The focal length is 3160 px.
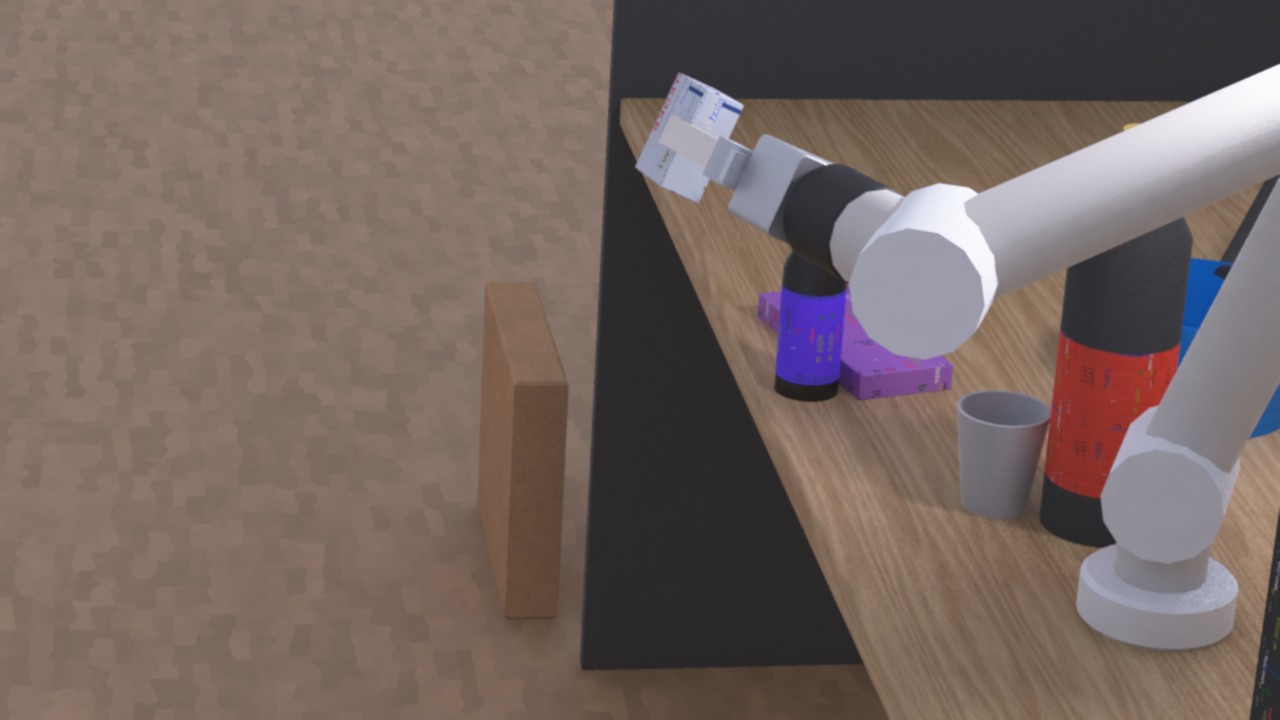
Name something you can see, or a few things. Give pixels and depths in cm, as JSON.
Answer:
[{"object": "box", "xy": [698, 114], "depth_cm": 217.9}]

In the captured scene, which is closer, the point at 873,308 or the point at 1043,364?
the point at 873,308

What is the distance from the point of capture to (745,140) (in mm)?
3196

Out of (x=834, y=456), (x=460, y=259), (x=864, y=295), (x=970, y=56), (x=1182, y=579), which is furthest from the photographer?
(x=460, y=259)

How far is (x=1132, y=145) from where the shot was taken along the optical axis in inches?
77.71

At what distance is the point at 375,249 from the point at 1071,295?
259.0cm

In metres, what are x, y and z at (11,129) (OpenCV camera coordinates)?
(-1.038, -0.381, 5.217)

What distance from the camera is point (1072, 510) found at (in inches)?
92.03

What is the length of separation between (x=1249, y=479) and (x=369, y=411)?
192.7 centimetres

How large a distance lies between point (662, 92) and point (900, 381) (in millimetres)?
805

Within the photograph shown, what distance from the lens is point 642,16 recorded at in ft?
10.745

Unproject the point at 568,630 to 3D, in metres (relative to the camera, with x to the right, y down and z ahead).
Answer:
(-0.083, 0.312, 3.647)

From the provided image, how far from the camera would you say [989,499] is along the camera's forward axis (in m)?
2.372

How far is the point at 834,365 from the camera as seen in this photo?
8.424ft

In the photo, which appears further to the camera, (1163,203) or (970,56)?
(970,56)

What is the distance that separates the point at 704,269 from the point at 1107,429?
622mm

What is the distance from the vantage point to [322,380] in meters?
4.297

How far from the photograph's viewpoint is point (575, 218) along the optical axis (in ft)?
16.270
